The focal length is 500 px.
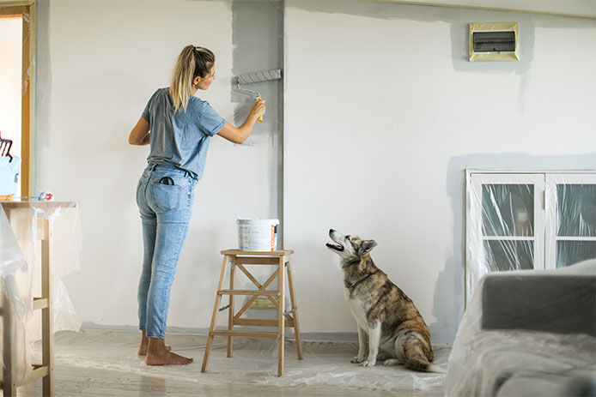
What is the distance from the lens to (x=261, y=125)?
3049mm

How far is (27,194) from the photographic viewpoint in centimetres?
313

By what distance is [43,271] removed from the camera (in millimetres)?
1918

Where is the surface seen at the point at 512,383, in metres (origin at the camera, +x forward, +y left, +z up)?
(1.09, -0.46, -0.40)

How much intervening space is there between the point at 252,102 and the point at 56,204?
143 cm

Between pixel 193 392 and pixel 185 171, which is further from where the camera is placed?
pixel 185 171

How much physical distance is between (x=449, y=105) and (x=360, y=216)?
83cm

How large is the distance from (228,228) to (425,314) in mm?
1256

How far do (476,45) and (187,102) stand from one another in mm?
1677

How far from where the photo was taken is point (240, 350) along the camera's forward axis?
2.88 metres

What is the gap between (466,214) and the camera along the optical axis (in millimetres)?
2881

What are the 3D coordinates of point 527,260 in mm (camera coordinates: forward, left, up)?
(2834, -1297, -349)

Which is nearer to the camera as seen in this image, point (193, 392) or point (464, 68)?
point (193, 392)

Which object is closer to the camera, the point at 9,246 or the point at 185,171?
the point at 9,246

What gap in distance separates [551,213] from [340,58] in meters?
1.49

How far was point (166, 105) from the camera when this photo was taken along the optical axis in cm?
246

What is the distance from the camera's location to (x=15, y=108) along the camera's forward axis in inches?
125

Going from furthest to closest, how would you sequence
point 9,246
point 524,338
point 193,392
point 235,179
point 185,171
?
point 235,179 → point 185,171 → point 193,392 → point 9,246 → point 524,338

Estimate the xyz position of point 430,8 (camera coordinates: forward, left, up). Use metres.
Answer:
(2.94, -0.78, 1.12)

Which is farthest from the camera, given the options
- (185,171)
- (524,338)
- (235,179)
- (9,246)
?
(235,179)

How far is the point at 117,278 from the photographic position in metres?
3.09

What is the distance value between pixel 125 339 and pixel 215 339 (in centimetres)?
54

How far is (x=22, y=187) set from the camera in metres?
3.13
